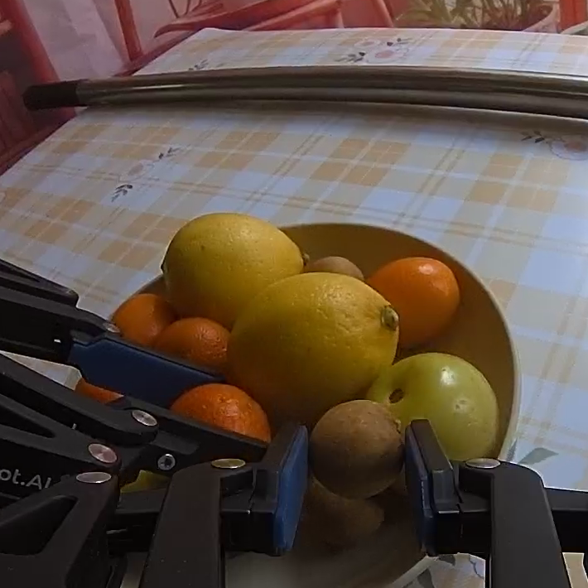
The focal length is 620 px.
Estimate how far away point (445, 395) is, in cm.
18.4
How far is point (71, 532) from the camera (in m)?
0.07
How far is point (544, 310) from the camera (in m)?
0.26
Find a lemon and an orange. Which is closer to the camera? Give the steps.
Lemon: pixel (308, 346), depth ≈ 21.4 cm
Orange: pixel (418, 290), depth ≈ 23.8 cm
Comparison: 21.4 < 23.8
Answer: lemon
